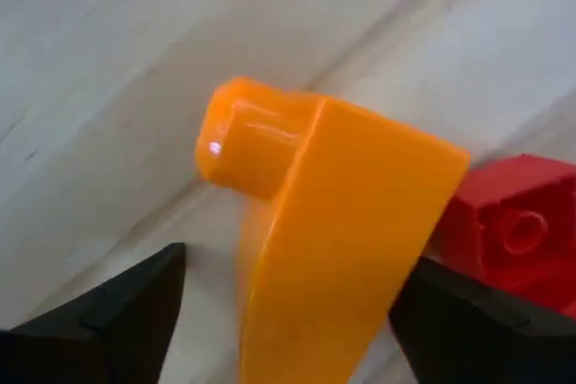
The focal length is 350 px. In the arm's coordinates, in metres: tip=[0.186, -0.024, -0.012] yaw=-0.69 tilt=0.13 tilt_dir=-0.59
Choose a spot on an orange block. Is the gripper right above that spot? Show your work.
Orange block: at (335, 213)
Spot straight below the gripper: (283, 255)
Gap right in the image ≈ 0.004 m
Gap up in the image ≈ 0.027 m
Image right, in the arm's axes = (cos(yaw), sin(yaw)) = (cos(-0.69), sin(-0.69)) = (0.771, -0.637)
Image up, in the arm's axes = (-sin(yaw), cos(yaw)) = (0.637, 0.771)
Move = gap right × image right + gap up × image up = 0.004 × (0.771, -0.637) + 0.027 × (0.637, 0.771) = (0.020, 0.018) m
New position = tip + move = (0.186, -0.024) + (0.020, 0.018) = (0.206, -0.006) m
Distance to move = √(0.020² + 0.018²) = 0.027 m
Lined up (within 0.02 m)? 0.027 ≥ 0.02, so no
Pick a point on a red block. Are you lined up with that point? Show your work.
Red block: at (515, 230)
Spot straight below the gripper: (283, 255)
Gap right in the image ≈ 0.062 m
Gap up in the image ≈ 0.013 m
Image right, in the arm's axes = (cos(yaw), sin(yaw)) = (cos(-0.69), sin(-0.69)) = (0.771, -0.637)
Image up, in the arm's axes = (-sin(yaw), cos(yaw)) = (0.637, 0.771)
Move = gap right × image right + gap up × image up = 0.062 × (0.771, -0.637) + 0.013 × (0.637, 0.771) = (0.056, -0.029) m
New position = tip + move = (0.186, -0.024) + (0.056, -0.029) = (0.242, -0.053) m
Distance to move = √(0.056² + (-0.029)²) = 0.063 m
Lined up (within 0.02 m)? 0.063 ≥ 0.02, so no
